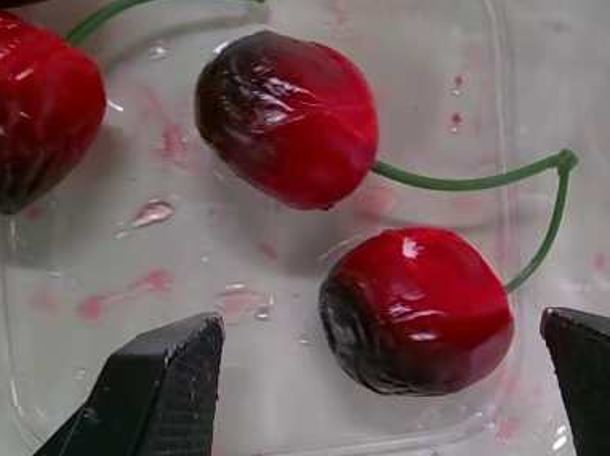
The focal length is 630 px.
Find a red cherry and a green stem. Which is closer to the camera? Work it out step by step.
Red cherry: pixel (287, 114), depth ≈ 10.2 cm
Green stem: pixel (564, 159), depth ≈ 13.6 cm
Comparison: 10.2 < 13.6
Closer: red cherry
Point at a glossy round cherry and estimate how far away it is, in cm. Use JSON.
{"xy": [5, 103], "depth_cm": 9.6}
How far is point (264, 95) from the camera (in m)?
0.102
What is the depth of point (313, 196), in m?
0.110
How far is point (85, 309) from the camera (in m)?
0.122
